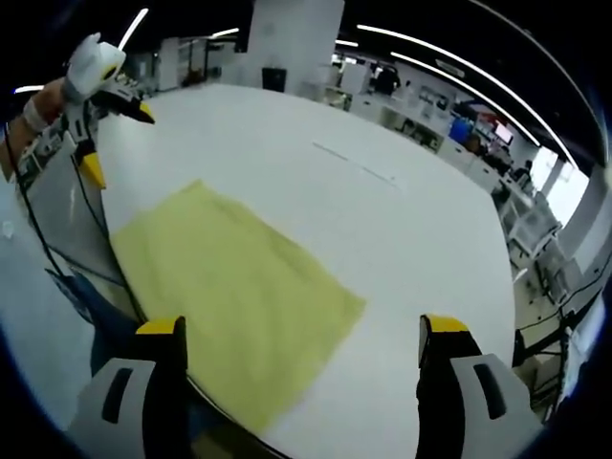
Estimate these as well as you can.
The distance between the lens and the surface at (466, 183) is 68.5 centimetres.
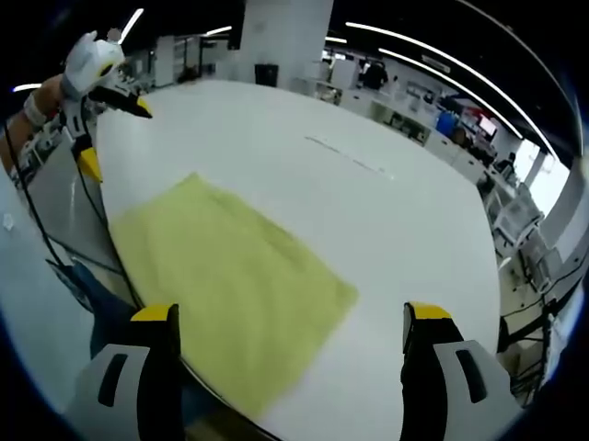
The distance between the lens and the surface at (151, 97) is 100.1 centimetres.
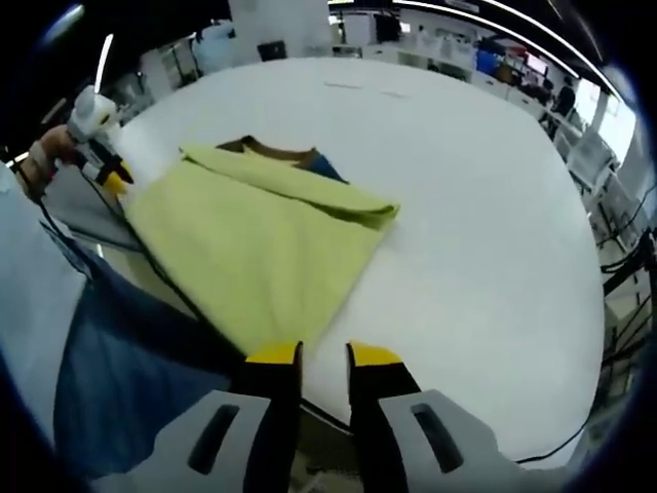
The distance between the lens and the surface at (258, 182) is 23.6 centimetres.
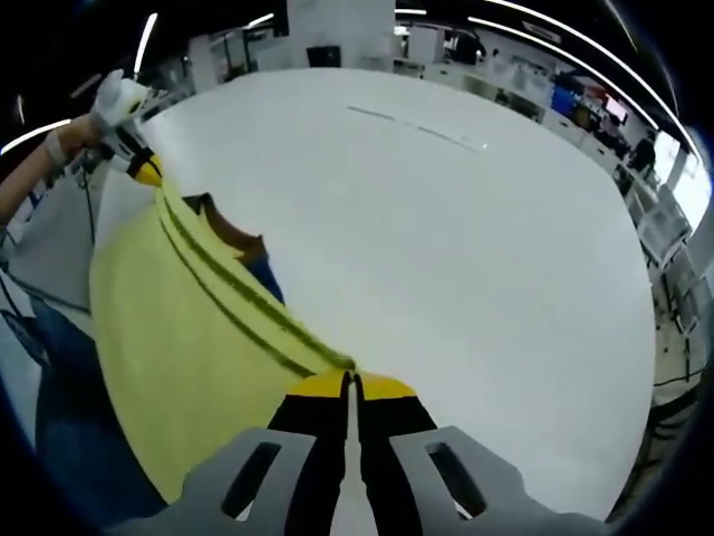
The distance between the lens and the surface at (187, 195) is 25.9 centimetres.
